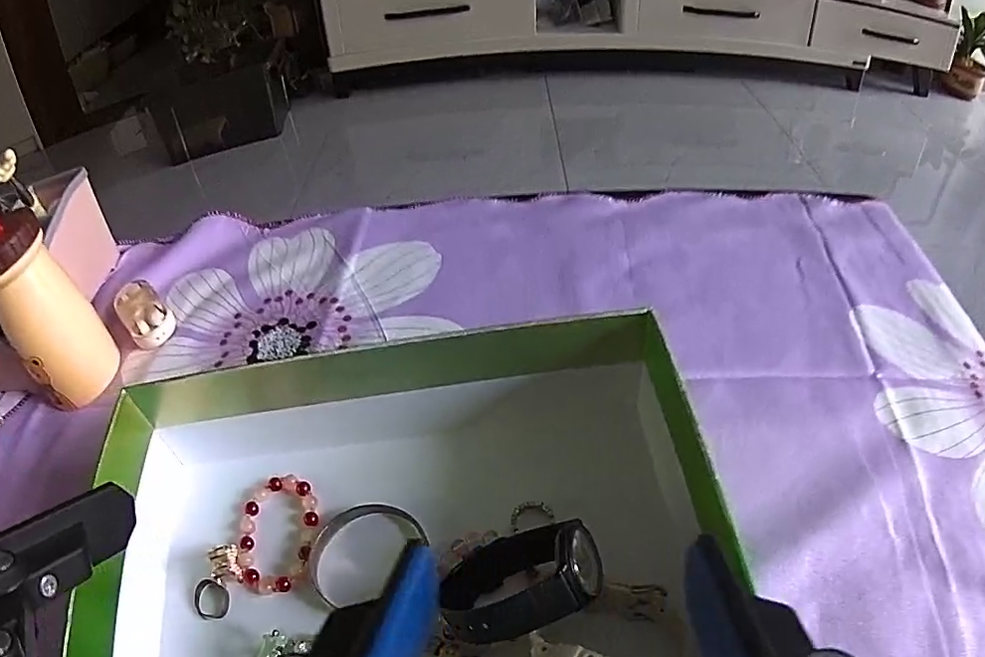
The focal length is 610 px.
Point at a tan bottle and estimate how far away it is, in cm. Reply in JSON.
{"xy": [68, 352], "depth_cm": 31.4}
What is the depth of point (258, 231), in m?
0.455
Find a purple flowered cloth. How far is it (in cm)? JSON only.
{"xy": [897, 505], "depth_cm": 29.9}
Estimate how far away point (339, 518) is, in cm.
29.0
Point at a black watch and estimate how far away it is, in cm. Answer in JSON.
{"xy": [571, 585], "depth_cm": 22.8}
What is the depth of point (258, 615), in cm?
26.0
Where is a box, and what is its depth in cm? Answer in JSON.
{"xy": [455, 428], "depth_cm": 32.6}
